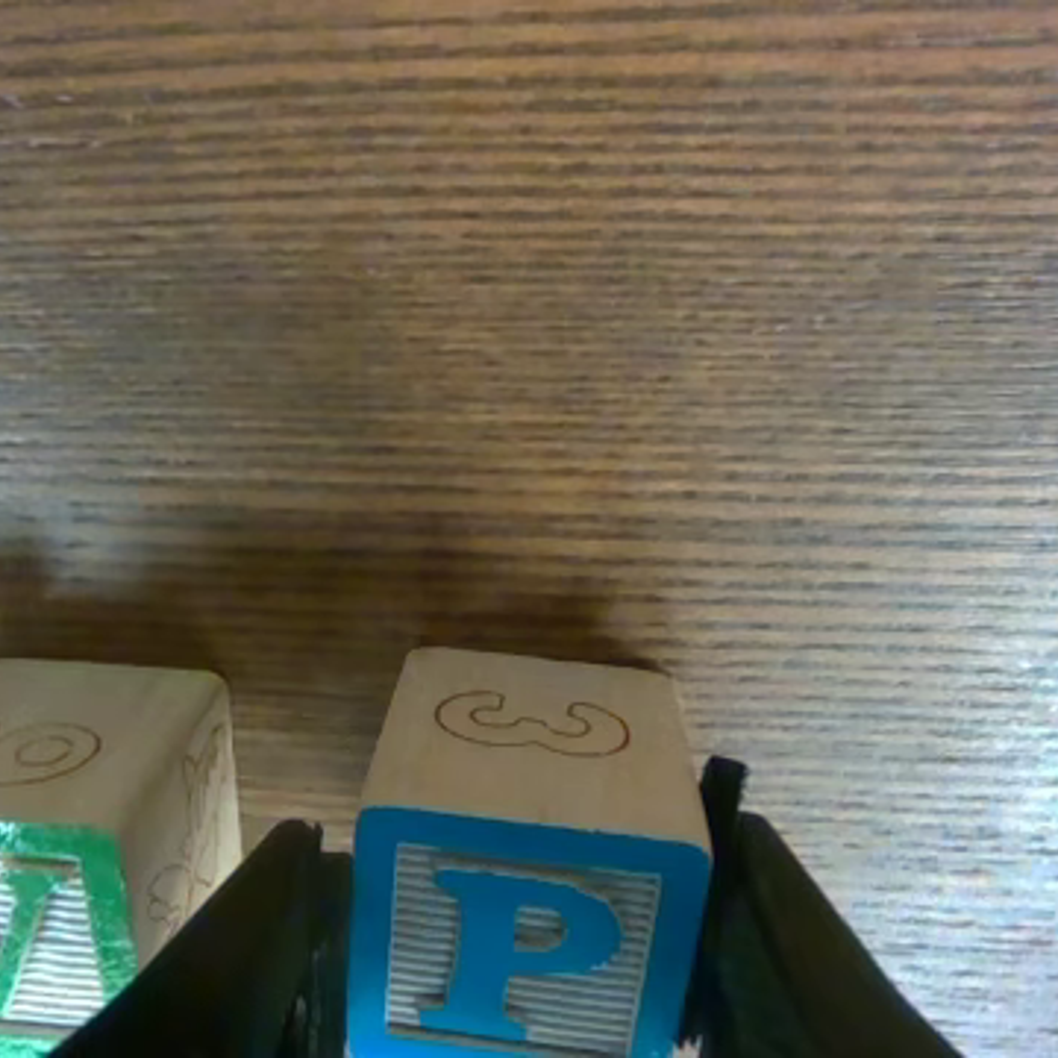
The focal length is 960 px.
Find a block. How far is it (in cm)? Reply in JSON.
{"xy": [530, 827], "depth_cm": 7.7}
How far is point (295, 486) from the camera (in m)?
0.104
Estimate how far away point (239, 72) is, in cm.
9.1
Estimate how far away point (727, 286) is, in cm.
9.3
